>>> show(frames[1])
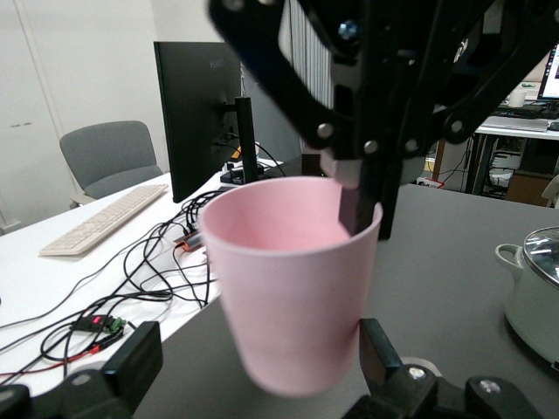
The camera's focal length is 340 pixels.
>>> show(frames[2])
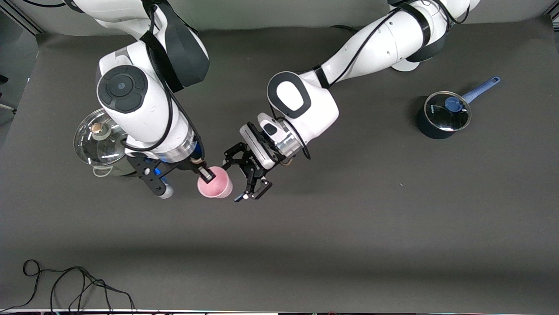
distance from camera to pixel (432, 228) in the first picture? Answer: It's 88.0 cm away.
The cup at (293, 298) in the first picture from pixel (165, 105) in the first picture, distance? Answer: 61.2 cm
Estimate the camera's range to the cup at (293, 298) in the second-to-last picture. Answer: 12.4 cm, roughly.
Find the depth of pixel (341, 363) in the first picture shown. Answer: Looks like 15.3 cm.
